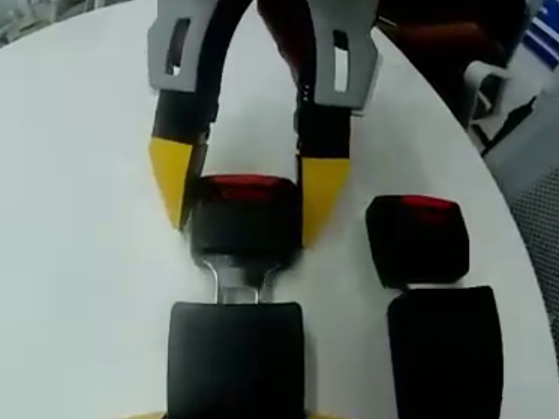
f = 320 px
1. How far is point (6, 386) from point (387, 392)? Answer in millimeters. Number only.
192
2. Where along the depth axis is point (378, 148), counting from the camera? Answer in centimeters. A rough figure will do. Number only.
22
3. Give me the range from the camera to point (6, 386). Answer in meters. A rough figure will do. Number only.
0.10
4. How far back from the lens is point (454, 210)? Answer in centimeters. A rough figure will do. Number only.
15
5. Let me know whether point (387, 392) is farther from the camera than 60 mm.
yep
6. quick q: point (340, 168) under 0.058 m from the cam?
nope
